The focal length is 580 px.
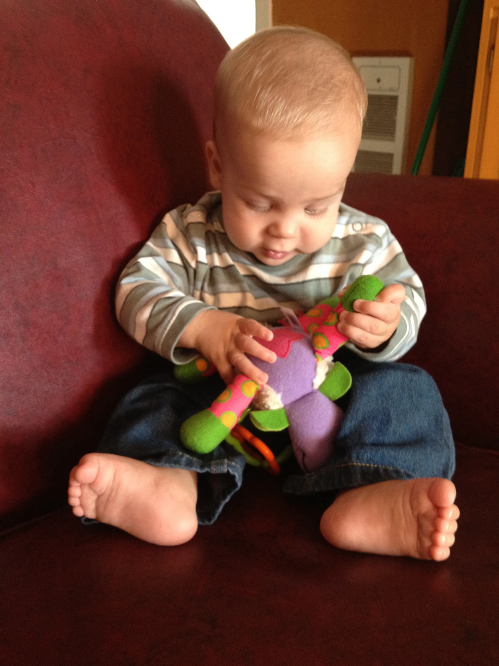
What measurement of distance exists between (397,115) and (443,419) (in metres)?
1.32

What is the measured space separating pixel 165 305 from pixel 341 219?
0.93 feet

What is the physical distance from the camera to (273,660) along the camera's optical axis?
0.46 meters

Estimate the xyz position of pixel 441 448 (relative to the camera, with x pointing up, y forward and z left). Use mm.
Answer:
(-132, 658, -219)

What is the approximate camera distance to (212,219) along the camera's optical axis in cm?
83

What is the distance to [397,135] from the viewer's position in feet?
5.82

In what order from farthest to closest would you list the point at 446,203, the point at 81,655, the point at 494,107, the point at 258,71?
1. the point at 494,107
2. the point at 446,203
3. the point at 258,71
4. the point at 81,655

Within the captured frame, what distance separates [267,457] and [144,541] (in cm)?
17

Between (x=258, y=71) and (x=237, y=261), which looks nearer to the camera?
(x=258, y=71)

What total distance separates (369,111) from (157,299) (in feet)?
4.44

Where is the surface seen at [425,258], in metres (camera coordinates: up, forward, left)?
(0.10, 0.80, -0.24)

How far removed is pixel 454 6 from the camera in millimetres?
1618

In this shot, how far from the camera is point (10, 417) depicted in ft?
2.09

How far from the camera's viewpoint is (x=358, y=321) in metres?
0.66

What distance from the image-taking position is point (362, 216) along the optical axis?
0.83 m

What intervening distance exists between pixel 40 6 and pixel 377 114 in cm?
132

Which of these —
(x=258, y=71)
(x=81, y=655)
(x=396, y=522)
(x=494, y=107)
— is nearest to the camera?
(x=81, y=655)

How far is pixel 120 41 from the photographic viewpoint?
0.76 metres

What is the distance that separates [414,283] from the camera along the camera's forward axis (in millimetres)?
781

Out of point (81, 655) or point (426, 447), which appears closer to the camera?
point (81, 655)

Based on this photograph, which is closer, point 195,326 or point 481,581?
point 481,581

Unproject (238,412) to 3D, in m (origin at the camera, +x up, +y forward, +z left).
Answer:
(-0.09, 0.65, 0.01)

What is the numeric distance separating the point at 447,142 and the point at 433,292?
46.5 inches
